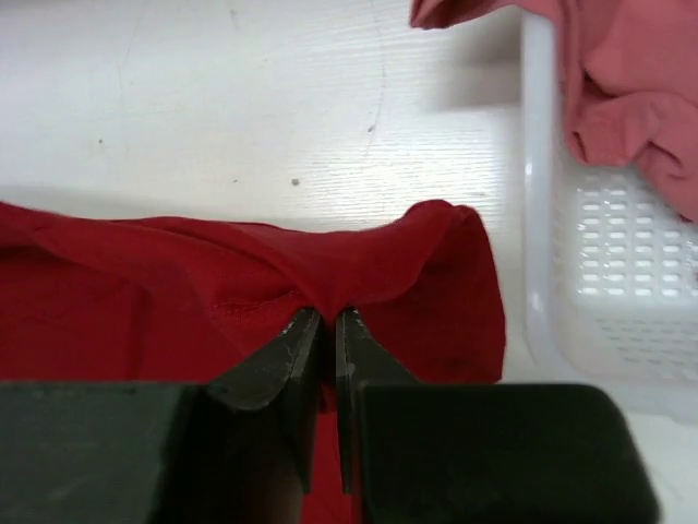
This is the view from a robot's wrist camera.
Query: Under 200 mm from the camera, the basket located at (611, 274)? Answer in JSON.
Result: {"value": false}
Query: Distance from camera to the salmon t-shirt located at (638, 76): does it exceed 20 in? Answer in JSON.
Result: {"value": false}
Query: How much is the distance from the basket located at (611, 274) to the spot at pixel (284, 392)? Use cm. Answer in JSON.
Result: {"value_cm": 28.0}
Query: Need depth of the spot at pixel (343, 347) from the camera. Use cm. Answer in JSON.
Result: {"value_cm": 10.2}
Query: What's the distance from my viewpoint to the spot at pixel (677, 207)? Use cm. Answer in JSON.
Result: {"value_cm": 25.5}
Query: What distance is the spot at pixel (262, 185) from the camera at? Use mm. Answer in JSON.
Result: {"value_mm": 351}
